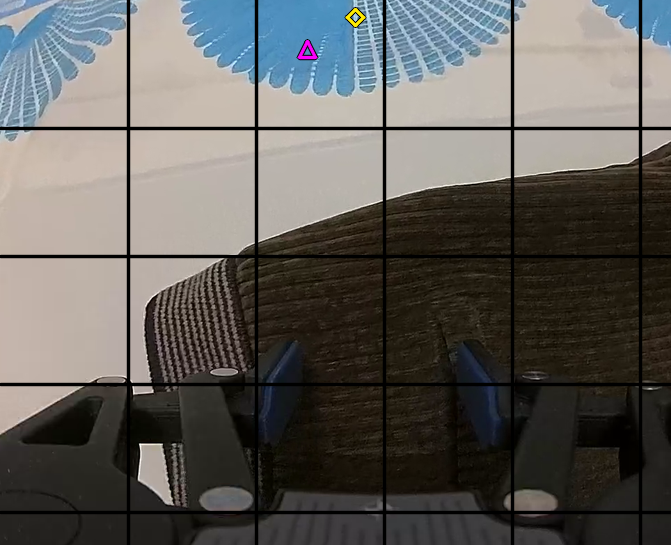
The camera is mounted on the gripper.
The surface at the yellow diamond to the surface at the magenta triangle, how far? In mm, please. About 43mm.
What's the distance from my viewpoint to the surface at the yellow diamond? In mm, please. About 325mm.
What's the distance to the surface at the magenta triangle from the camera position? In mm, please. About 317mm.
